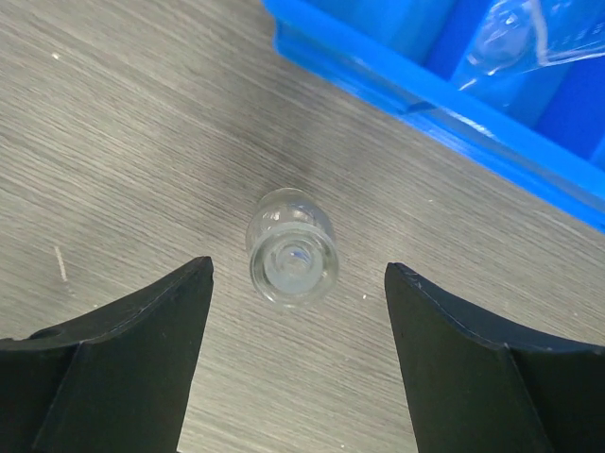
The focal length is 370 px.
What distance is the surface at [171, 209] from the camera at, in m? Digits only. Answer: 0.233
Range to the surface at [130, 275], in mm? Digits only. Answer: 241
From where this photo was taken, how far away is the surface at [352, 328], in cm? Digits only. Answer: 26.1
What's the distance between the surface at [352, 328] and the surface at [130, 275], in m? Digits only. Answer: 0.154
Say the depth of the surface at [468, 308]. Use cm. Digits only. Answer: 9.4
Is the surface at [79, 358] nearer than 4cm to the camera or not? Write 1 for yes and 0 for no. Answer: 0
